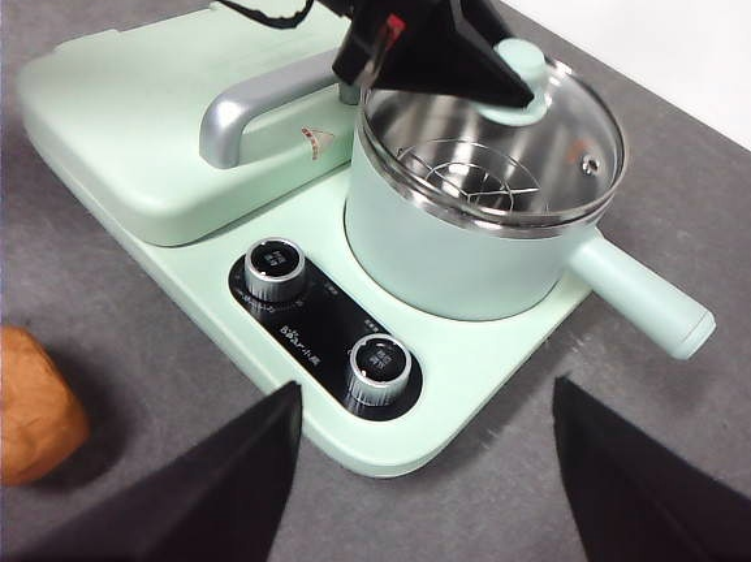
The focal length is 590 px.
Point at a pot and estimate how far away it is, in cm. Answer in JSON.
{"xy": [435, 243], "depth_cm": 31.0}
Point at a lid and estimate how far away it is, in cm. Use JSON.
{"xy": [548, 194], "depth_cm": 36.9}
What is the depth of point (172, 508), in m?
0.076
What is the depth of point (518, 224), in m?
0.293
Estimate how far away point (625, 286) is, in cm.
32.2
